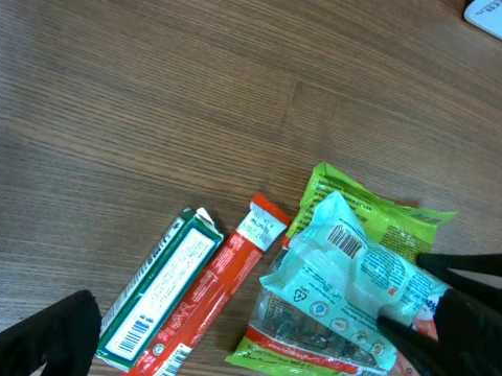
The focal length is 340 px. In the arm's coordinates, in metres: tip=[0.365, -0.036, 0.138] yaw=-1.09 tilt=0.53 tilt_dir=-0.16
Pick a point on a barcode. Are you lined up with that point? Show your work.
Barcode: at (344, 239)
Where the gripper would land: (203, 235)
Gap right in the picture: about 0.091 m
Gap up in the picture: about -0.005 m
Picture right, in the arm's axes = (cos(yaw), sin(yaw)) = (cos(-1.09), sin(-1.09)) = (0.462, -0.887)
Picture up, in the arm's axes = (-sin(yaw), cos(yaw)) = (0.887, 0.462)
Move = gap right * picture right + gap up * picture up = 0.091 * (0.462, -0.887) + (-0.005) * (0.887, 0.462) = (0.038, -0.083) m
New position = tip + move = (0.365, -0.036) + (0.038, -0.083) = (0.403, -0.119) m
Distance to move = sqrt(0.038^2 + (-0.083)^2) = 0.091 m
Lined up (within 0.02 m)? 0.091 >= 0.02, so no
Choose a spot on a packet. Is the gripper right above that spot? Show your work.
Packet: at (348, 282)
Where the gripper would land: (203, 235)
Gap right in the picture: about 0.095 m
Gap up in the picture: about -0.034 m
Picture right, in the arm's axes = (cos(yaw), sin(yaw)) = (cos(-1.09), sin(-1.09)) = (0.462, -0.887)
Picture up, in the arm's axes = (-sin(yaw), cos(yaw)) = (0.887, 0.462)
Move = gap right * picture right + gap up * picture up = 0.095 * (0.462, -0.887) + (-0.034) * (0.887, 0.462) = (0.014, -0.100) m
New position = tip + move = (0.365, -0.036) + (0.014, -0.100) = (0.379, -0.136) m
Distance to move = sqrt(0.014^2 + (-0.100)^2) = 0.101 m
Lined up (within 0.02 m)? 0.101 >= 0.02, so no
